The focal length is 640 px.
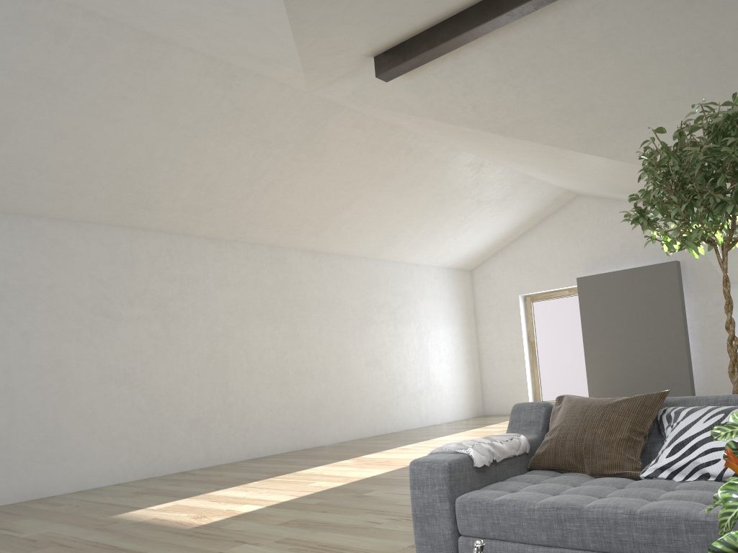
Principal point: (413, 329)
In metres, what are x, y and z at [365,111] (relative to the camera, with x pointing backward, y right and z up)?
(-6.67, -0.50, 2.27)

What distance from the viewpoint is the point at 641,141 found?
613 cm

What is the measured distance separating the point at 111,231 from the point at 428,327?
5.53 metres

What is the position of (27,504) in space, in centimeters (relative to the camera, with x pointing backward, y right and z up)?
(-582, -352, -159)

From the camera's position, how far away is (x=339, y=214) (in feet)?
28.1

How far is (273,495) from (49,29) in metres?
3.86

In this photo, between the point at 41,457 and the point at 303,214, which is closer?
the point at 41,457

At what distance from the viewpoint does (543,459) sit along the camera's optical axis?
2.76 m

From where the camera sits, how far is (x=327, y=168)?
748 cm

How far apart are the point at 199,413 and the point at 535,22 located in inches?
215

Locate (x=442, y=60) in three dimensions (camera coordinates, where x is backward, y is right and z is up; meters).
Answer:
(-5.56, 0.26, 2.34)

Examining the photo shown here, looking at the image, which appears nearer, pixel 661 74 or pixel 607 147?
pixel 661 74

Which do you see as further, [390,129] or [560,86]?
[390,129]

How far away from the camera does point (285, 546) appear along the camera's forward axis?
3.48 metres

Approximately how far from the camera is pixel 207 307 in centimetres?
777

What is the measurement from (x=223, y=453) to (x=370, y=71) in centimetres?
468

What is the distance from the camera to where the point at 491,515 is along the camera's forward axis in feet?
7.50

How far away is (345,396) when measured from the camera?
30.8 ft

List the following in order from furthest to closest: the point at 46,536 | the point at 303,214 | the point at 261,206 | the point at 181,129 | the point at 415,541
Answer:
the point at 303,214, the point at 261,206, the point at 181,129, the point at 46,536, the point at 415,541

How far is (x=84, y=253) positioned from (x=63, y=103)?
1.88 metres

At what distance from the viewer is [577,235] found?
10.9 metres

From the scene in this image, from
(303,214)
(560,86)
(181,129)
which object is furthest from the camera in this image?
(303,214)

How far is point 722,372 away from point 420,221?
4993 millimetres
